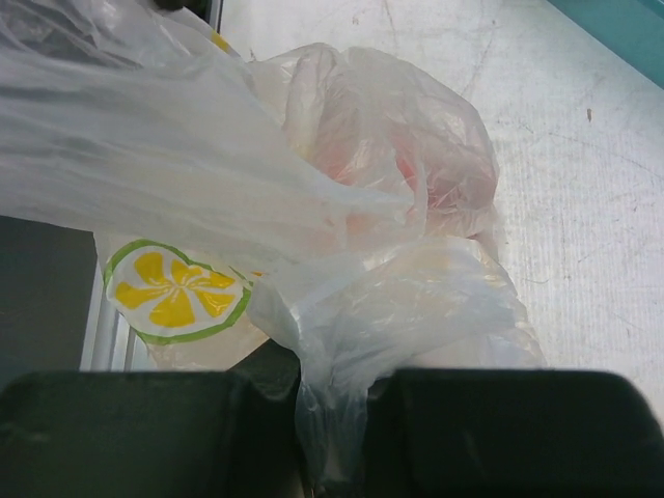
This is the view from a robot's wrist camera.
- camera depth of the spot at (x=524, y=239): 33.6 cm
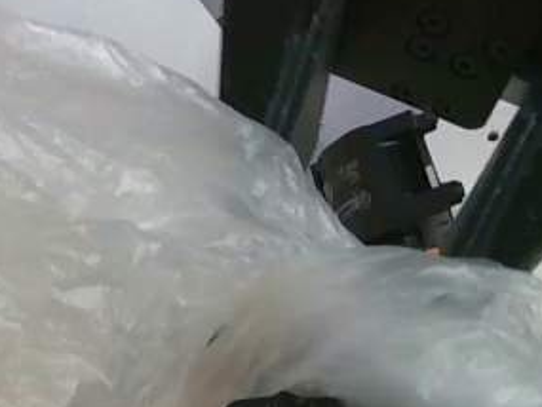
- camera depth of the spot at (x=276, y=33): 13.7 cm
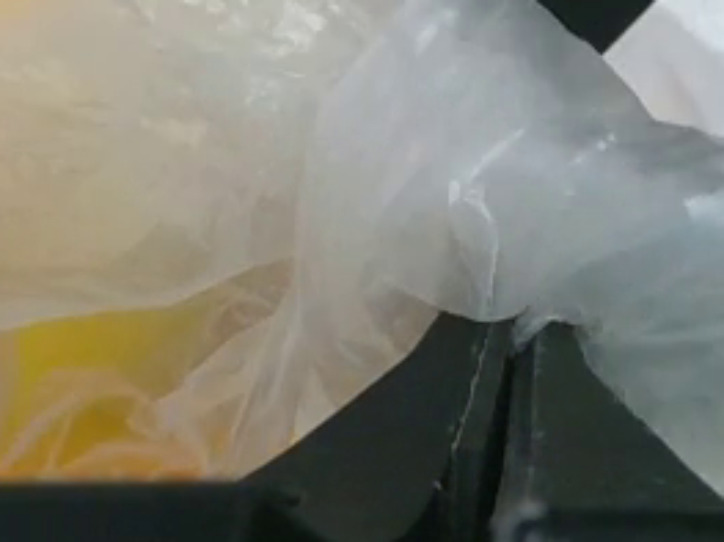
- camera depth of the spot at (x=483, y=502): 8.1 cm
